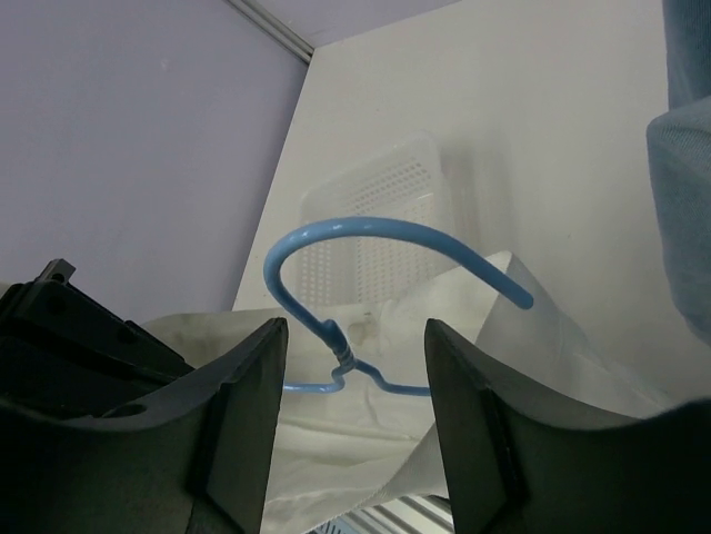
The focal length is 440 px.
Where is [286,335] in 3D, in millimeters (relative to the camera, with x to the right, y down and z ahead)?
(-25, 21, 146)

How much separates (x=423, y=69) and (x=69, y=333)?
705mm

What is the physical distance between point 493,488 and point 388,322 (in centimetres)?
19.4

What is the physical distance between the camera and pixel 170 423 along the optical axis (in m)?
0.06

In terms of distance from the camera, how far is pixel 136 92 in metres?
0.77

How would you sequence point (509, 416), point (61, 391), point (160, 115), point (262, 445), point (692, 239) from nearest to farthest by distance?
point (509, 416) < point (262, 445) < point (61, 391) < point (692, 239) < point (160, 115)

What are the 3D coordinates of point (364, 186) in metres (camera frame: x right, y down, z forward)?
(0.008, -0.129, 0.660)

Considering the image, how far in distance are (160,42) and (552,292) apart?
785mm

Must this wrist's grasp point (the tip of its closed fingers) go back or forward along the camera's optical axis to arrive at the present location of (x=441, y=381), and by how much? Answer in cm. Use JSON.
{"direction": "back", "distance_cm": 2.9}

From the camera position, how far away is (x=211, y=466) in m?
0.07

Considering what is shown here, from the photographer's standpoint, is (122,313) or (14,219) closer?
(14,219)

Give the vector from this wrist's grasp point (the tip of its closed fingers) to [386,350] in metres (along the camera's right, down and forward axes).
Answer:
(0.018, 0.028, 0.115)

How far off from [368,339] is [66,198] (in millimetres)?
684

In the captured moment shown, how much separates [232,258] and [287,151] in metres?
0.26

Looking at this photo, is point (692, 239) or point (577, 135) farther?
point (577, 135)

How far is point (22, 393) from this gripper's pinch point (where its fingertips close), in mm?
140

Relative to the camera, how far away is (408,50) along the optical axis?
2.554ft

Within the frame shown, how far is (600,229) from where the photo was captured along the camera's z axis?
1.604 ft

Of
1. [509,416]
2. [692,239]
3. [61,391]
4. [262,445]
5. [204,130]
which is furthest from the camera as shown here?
[204,130]

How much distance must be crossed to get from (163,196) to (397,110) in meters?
0.47

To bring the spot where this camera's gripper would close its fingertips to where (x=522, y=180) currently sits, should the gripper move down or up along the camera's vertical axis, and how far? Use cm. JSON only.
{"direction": "up", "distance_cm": 13.8}

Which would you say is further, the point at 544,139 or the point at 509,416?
the point at 544,139

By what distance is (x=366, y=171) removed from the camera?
63.2cm

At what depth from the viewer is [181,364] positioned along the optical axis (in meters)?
0.21

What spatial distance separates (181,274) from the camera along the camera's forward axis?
881 millimetres

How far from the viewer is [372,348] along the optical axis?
27.1cm

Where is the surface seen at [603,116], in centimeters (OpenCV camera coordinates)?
(29.3, -18.7, 51.8)
